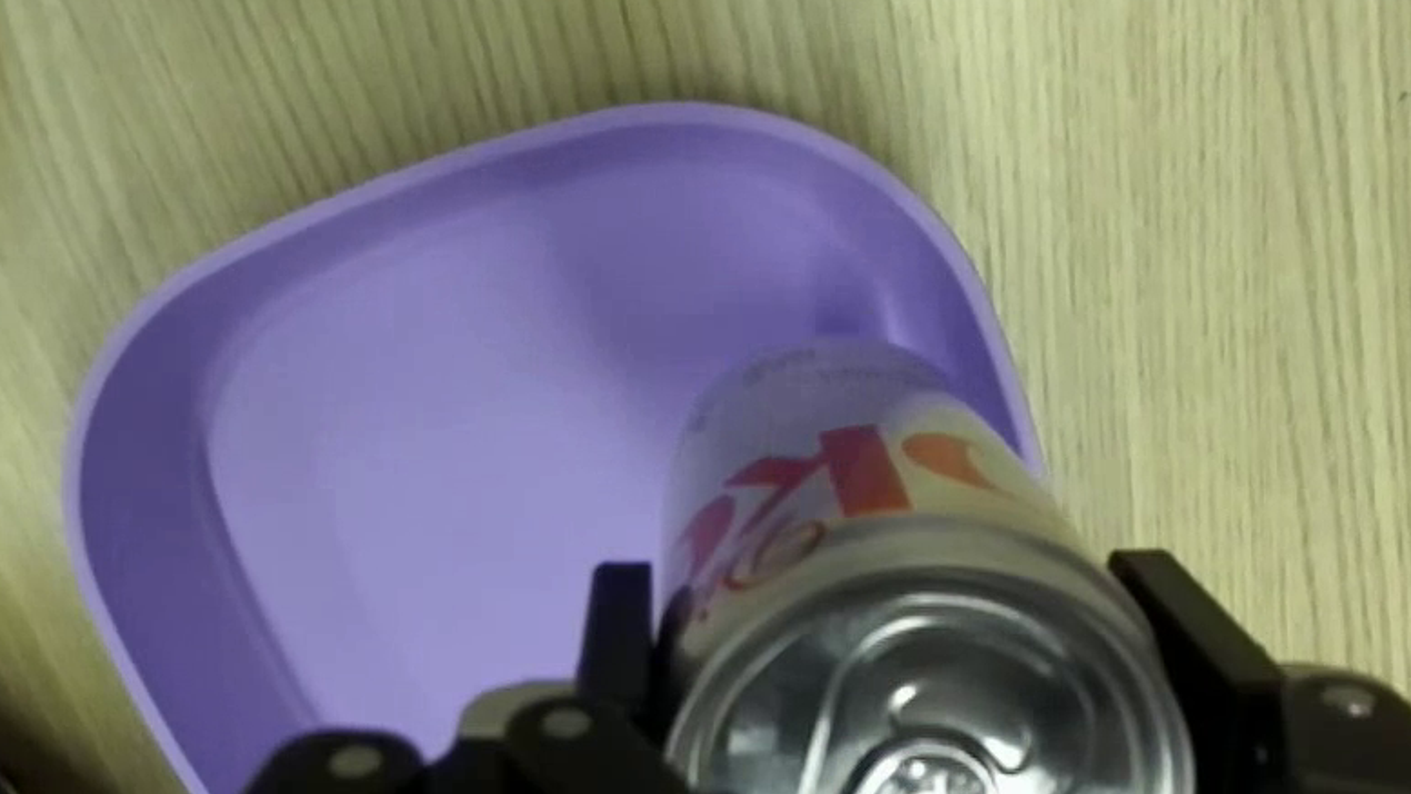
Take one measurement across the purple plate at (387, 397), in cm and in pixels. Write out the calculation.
Actual span ≈ 17.6 cm
Edges: (93, 611), (930, 214)
Apparent span = √((930 − 93)² + (611 − 214)²) = 926 px
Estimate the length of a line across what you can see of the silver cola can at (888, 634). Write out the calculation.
Actual span ≈ 5.0 cm
Edges: (669, 641), (1144, 626)
Apparent span = √((1144 − 669)² + (641 − 626)²) = 475 px
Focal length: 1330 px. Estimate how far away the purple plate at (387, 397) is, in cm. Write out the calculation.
Distance from the camera = focal length × actual span / apparent span = 1330 × 17.6 / 926 = 25.3 cm
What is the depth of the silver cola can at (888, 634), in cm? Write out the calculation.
Distance from the camera = focal length × actual span / apparent span = 1330 × 5.0 / 475 = 14.0 cm
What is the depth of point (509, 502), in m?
0.284
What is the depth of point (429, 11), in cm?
24.4
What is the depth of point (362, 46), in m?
0.247
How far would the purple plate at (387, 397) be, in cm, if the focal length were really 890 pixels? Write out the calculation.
Distance from the camera = focal length × actual span / apparent span = 890 × 17.6 / 926 = 16.9 cm
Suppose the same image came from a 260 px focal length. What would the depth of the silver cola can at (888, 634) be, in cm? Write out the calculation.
Distance from the camera = focal length × actual span / apparent span = 260 × 5.0 / 475 = 2.7 cm
